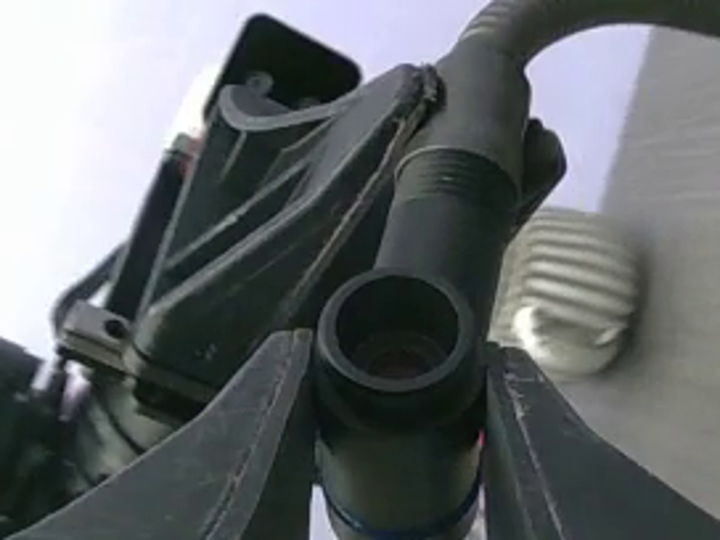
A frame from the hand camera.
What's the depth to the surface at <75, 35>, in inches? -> 27.2 inches
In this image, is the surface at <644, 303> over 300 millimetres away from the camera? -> Yes
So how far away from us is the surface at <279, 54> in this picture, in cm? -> 31.9 centimetres
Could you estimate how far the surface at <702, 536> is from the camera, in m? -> 0.080 metres
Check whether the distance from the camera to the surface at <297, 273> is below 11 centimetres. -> No
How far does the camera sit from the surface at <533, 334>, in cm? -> 54.4 centimetres
